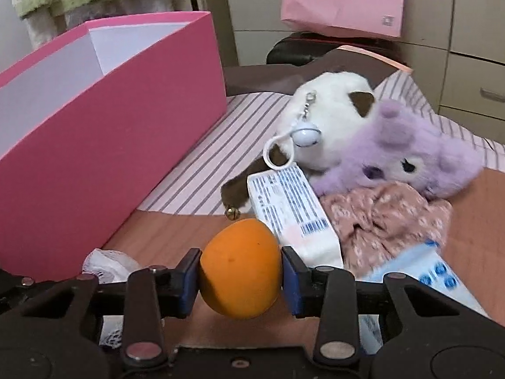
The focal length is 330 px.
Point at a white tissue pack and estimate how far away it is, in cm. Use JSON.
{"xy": [293, 210], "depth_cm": 20.0}
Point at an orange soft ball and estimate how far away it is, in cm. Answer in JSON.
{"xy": [241, 267], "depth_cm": 12.0}
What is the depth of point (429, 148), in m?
0.167
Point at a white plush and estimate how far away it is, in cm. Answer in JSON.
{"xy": [332, 117], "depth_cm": 21.4}
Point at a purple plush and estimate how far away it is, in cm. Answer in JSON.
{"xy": [411, 153], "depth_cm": 17.0}
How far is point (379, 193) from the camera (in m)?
0.182
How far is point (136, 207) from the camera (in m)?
0.253
